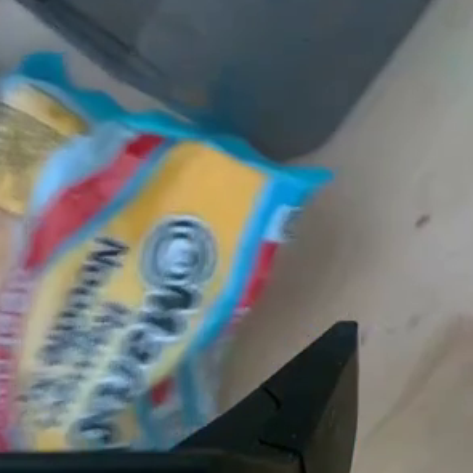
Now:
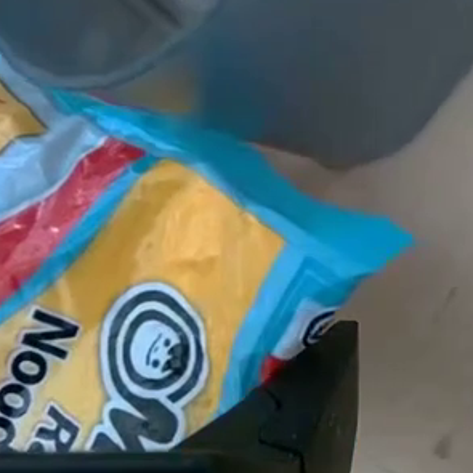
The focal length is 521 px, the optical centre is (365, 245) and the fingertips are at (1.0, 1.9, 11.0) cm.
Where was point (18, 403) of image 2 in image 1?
[83, 300]
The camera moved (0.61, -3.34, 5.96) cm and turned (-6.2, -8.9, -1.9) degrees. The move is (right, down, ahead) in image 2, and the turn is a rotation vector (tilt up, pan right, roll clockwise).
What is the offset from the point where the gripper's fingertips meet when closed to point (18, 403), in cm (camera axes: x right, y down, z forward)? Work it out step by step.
Same point in image 1: (83, 300)
Lens distortion: small
With the camera's turn undone = (83, 300) rotated by (6.2, 8.9, 1.9) degrees = (181, 234)
Shift in y = 234 - 403 = -169 px
Pixels from centre = 234 - 245 = -11 px
Depth = (focal length * move down - pixels from centre * move ahead) / shift = (521 * (-3.34) - (-11) * 5.96) / (-169) = (-1740.14 - (-65.56)) / (-169) = -1674.58 / (-169) = 9.9 cm
Right of the camera = (x - centre x) * depth / focal length = (18 - 365) * 9.9 / 521 = -6.6 cm
Down from the camera = (y - centre y) * depth / focal length = (403 - 245) * 9.9 / 521 = 3.0 cm
From the fingertips = (right, down, depth) - fingertips = (-6.6, 3.0, 9.9) - (1.0, 1.9, 11.0) = (-7.6, 1.1, -1.1) cm
Between the fingers? no
